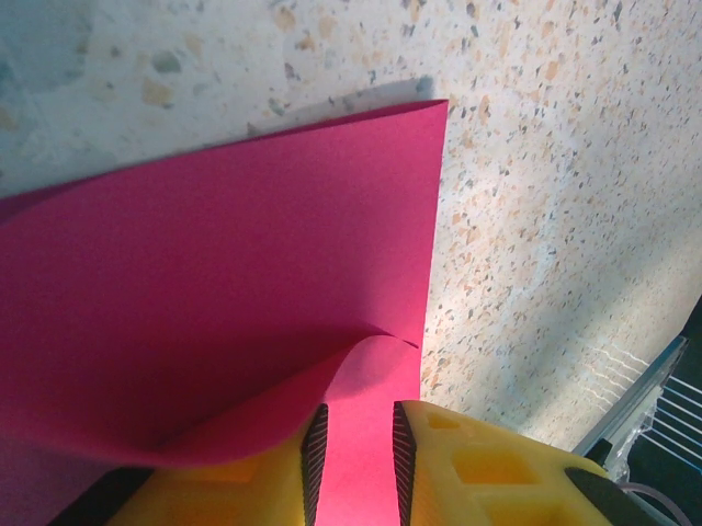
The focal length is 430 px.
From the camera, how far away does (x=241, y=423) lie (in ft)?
0.240

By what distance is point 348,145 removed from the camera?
0.216 feet

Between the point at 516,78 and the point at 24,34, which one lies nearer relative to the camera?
the point at 24,34

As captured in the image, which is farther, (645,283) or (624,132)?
(645,283)

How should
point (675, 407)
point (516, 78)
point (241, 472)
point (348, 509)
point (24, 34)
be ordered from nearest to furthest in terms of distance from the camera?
point (24, 34), point (241, 472), point (516, 78), point (348, 509), point (675, 407)

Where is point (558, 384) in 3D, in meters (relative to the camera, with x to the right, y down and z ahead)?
(0.106, 0.062, 0.216)

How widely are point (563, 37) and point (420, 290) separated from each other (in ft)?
0.210

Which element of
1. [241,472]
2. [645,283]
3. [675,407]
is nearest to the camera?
[241,472]

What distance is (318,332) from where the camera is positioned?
8.0cm

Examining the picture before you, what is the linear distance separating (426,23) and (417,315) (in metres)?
0.059

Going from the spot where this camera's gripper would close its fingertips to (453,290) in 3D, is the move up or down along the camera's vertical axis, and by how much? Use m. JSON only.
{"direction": "up", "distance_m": 0.027}

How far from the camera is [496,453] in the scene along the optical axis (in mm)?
68

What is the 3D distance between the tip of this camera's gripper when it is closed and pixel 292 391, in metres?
0.022

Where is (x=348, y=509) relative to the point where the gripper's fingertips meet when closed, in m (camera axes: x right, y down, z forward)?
(-0.002, 0.035, 0.026)

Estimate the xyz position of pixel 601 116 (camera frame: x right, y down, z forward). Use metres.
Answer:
(0.072, -0.042, 0.121)

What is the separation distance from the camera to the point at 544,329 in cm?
16.6

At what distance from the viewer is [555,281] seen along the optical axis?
0.152 m

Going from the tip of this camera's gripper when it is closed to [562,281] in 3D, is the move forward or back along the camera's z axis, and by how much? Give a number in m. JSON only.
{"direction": "forward", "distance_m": 0.063}

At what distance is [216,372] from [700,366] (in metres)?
0.652

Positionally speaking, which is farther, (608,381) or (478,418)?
(608,381)

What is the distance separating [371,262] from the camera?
0.081m

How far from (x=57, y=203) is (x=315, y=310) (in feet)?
0.141

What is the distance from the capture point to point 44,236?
0.149ft

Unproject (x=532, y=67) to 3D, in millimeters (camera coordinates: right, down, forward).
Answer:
(39, -42, 90)

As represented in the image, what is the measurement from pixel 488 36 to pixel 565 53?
1.19 inches

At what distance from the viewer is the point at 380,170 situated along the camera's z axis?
72mm

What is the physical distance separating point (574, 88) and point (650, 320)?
27.9 centimetres
